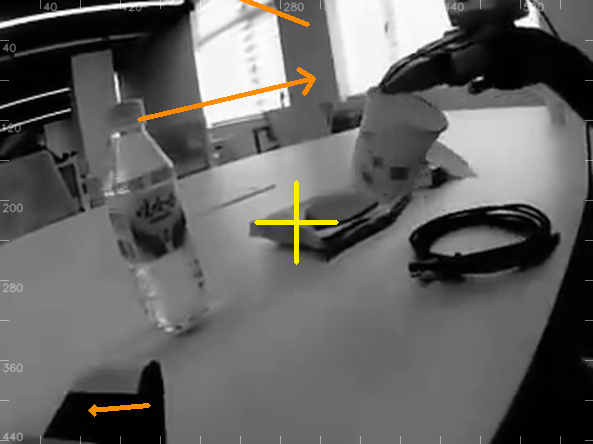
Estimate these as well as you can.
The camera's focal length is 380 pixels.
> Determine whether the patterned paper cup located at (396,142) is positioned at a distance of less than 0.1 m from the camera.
No.
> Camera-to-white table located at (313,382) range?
Approximately 0.203 m.
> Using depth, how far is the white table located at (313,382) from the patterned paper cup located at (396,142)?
Approximately 0.186 m.
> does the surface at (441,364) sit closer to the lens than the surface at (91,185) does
Yes.
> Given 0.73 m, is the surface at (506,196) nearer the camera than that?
Yes.
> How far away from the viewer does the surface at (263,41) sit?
Approximately 3.694 m.
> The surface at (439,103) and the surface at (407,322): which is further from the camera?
The surface at (439,103).
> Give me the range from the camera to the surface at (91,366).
Approximately 0.255 m.
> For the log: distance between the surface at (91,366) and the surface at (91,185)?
Approximately 3.091 m.
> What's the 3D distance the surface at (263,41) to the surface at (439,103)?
Approximately 2.112 m.
